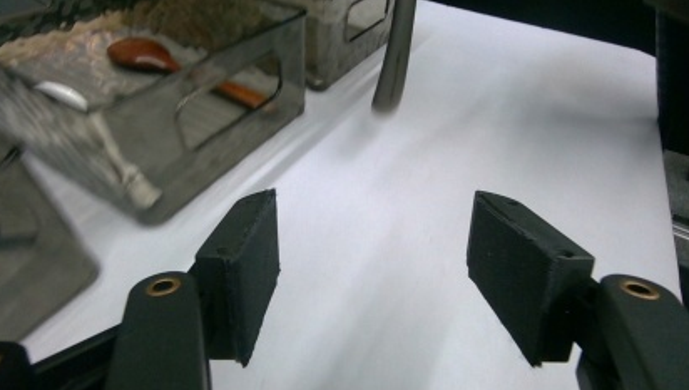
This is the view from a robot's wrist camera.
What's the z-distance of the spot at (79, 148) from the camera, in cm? 17.3 centimeters
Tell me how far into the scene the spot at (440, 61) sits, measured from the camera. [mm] 366 millimeters
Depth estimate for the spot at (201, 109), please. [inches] 10.9 inches
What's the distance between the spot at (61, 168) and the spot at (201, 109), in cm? 10.0 centimeters
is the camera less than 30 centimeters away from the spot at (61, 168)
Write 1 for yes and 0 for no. 1
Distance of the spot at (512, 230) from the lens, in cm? 8.0 centimeters
